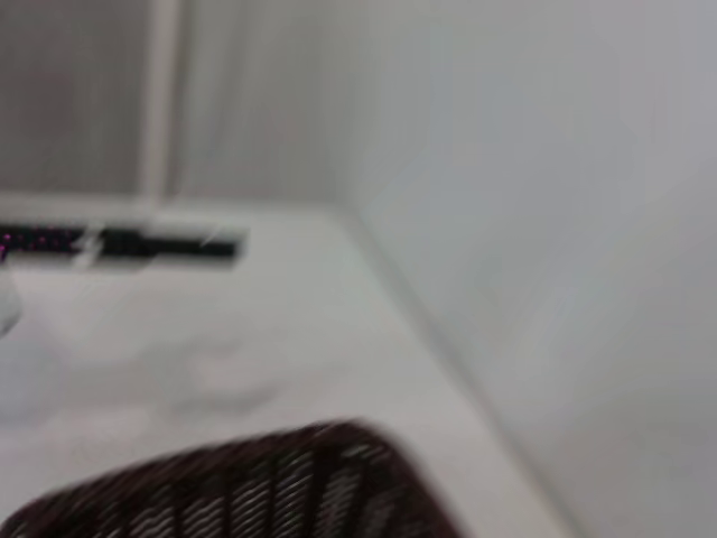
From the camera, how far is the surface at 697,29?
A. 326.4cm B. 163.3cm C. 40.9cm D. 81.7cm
C.

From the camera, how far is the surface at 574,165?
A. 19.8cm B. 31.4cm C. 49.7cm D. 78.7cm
C.

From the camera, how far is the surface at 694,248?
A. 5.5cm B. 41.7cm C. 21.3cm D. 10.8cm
B.

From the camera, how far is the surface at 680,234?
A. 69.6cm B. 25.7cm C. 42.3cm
C.

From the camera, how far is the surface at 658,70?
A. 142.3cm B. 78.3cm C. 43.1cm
C.

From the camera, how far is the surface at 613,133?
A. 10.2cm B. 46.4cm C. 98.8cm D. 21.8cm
B.

